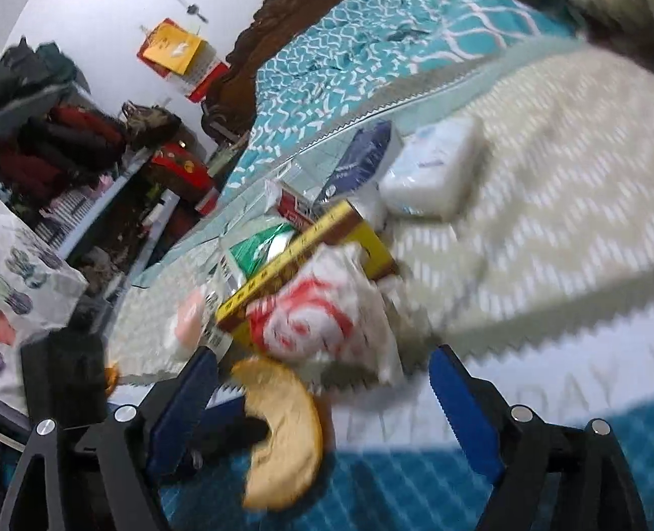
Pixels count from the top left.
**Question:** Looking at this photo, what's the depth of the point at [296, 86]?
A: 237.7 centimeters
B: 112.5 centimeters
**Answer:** B: 112.5 centimeters

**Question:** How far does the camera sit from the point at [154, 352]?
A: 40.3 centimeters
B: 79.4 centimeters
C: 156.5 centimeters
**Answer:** A: 40.3 centimeters

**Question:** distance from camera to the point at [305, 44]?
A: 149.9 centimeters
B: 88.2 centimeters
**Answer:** A: 149.9 centimeters

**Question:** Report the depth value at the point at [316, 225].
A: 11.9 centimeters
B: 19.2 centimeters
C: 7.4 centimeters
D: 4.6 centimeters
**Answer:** B: 19.2 centimeters

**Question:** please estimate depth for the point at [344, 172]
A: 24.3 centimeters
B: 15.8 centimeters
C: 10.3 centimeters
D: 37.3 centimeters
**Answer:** A: 24.3 centimeters

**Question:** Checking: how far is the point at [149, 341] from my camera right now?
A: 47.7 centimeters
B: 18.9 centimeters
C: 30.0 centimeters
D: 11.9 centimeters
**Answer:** A: 47.7 centimeters

